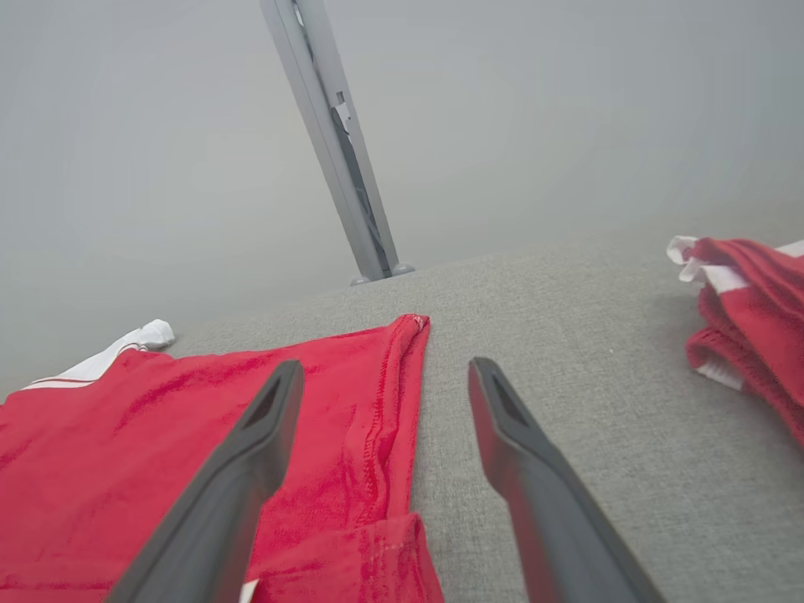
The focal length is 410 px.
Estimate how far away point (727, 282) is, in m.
0.16
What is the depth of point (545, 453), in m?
0.08
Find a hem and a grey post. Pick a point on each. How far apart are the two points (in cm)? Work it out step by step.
Hem: pixel (389, 401), depth ≈ 21.5 cm
Grey post: pixel (337, 142), depth ≈ 60.0 cm
Difference in the image plane ≈ 32.0 cm
Depth difference = 60.0 − 21.5 = 38.5 cm
Total distance = √(difference in the image plane² + depth difference²) = √(32.0² + 38.5²) = 50.1 cm
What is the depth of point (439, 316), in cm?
29.4
